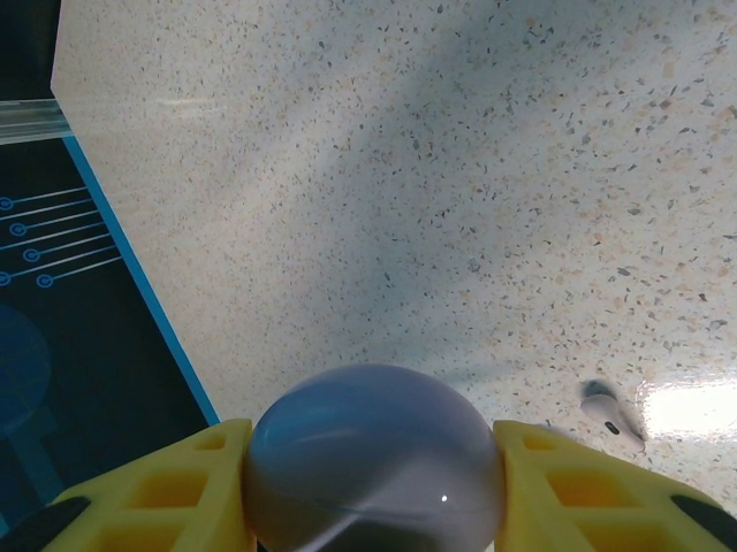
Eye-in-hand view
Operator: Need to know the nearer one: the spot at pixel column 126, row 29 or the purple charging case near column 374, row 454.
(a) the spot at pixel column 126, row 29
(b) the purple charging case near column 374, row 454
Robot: (b)
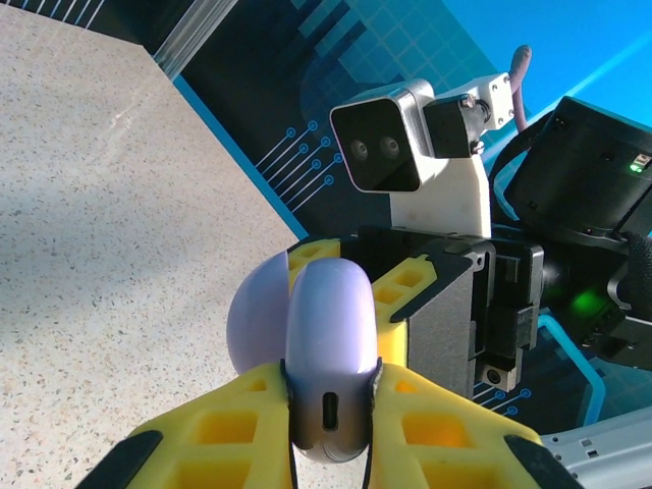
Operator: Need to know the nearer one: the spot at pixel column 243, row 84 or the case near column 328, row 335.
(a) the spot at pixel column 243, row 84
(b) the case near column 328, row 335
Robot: (b)
